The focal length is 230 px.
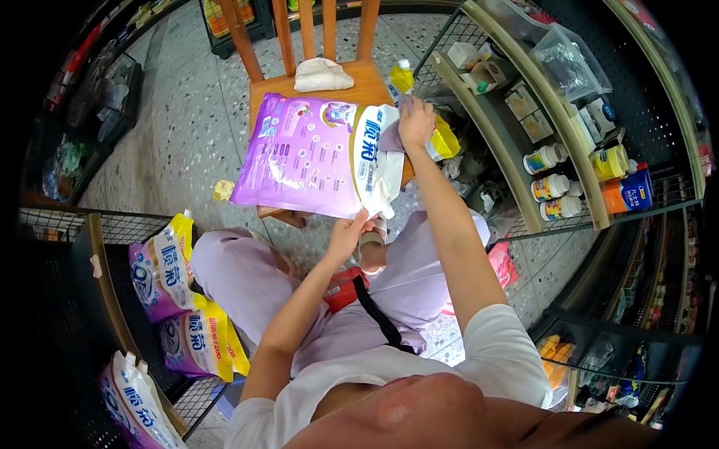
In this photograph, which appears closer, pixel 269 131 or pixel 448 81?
pixel 269 131

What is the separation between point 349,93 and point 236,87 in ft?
2.67

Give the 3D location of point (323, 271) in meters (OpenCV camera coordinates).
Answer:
(-0.089, 0.082, 0.427)

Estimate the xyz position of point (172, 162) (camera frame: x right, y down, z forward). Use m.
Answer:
(-0.970, -0.320, 0.780)

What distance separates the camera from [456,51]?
0.48 m

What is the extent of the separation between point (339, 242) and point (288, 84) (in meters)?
0.41

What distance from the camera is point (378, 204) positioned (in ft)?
1.55

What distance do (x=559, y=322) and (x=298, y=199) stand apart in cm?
147.6

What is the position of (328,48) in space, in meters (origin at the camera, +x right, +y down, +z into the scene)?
(-0.102, -0.440, 0.430)

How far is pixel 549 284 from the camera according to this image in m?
1.02

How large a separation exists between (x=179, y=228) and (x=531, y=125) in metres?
1.17

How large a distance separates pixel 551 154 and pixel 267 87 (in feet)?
2.42

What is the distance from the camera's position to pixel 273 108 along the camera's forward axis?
41.9 cm

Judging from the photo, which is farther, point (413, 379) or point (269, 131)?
point (269, 131)

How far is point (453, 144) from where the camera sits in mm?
546

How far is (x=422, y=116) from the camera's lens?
0.45m

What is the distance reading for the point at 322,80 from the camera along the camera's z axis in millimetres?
452

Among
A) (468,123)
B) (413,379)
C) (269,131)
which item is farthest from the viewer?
(468,123)

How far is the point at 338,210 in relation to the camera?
456 millimetres

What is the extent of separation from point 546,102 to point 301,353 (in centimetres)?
75.4

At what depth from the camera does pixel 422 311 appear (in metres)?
0.51

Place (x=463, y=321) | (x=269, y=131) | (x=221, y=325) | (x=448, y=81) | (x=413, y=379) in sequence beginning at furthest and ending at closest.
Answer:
1. (x=221, y=325)
2. (x=448, y=81)
3. (x=269, y=131)
4. (x=463, y=321)
5. (x=413, y=379)

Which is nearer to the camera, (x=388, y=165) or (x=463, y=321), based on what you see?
(x=463, y=321)
